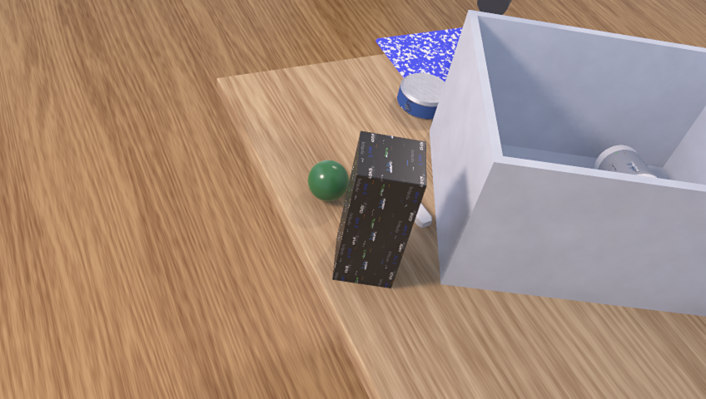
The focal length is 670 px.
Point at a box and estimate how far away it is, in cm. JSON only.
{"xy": [380, 209], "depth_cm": 74.1}
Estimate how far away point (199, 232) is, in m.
1.661
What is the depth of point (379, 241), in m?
0.781
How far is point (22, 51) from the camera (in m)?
2.019
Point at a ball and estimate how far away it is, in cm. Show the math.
Location: (328, 180)
Opposite edges: (328, 160), (328, 200)
Size in pixels = 200 - 160 = 40 px
True size ≈ 5.5 cm
Distance from the camera = focal length * true size / size in pixels = 670 * 5.5 / 40 = 92.1 cm
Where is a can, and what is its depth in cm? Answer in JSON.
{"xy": [420, 95], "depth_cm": 107.1}
